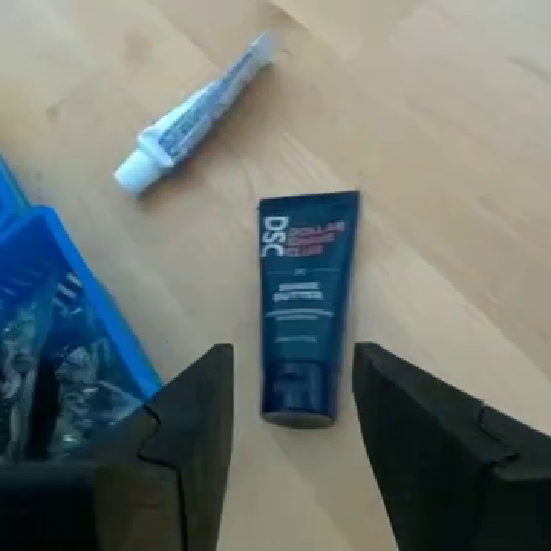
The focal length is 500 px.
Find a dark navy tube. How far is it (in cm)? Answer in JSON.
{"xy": [305, 303], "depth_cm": 18.8}
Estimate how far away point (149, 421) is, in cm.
6.8
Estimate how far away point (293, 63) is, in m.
0.255
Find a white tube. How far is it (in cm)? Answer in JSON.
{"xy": [196, 112], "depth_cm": 23.2}
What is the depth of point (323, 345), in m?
0.178
